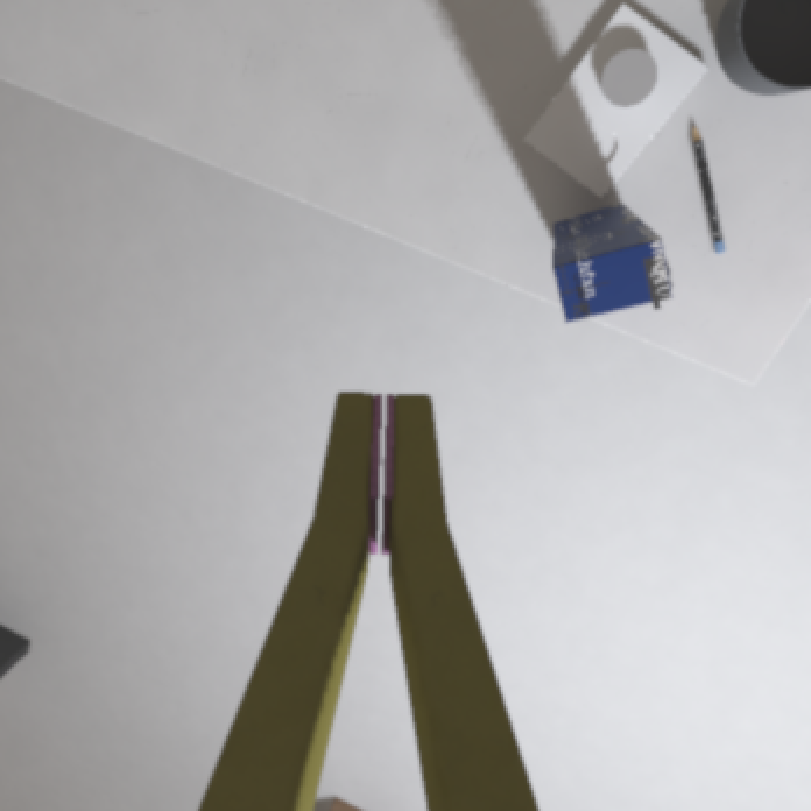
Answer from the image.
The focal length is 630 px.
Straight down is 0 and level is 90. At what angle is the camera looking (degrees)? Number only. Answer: 26
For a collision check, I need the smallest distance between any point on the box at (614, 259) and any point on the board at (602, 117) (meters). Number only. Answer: 0.010
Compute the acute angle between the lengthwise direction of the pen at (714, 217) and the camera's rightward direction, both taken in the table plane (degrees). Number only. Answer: 70
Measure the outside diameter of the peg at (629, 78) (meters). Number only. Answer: 0.045
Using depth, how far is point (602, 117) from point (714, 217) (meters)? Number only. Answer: 0.138
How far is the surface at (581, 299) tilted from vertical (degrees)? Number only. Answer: 90
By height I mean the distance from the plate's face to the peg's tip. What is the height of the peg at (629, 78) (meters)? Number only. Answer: 0.014
